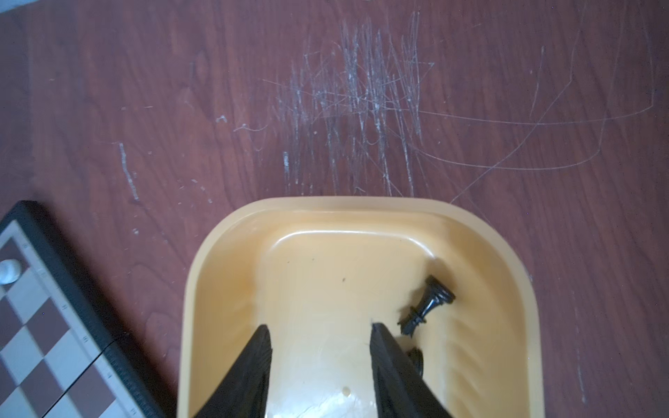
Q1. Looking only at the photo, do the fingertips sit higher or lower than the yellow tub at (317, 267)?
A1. Lower.

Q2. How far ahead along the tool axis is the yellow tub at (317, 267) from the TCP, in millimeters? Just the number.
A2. 76

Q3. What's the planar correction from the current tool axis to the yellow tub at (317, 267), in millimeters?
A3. 1 left, then 32 down

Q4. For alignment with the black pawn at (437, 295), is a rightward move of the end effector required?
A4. Yes.

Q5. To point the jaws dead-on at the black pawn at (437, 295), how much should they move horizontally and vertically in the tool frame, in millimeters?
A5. 81 right, then 35 down

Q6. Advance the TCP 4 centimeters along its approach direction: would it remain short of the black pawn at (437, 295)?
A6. Yes.

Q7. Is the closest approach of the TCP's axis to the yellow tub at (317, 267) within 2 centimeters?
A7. No.

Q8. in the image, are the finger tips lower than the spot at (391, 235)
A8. Yes.

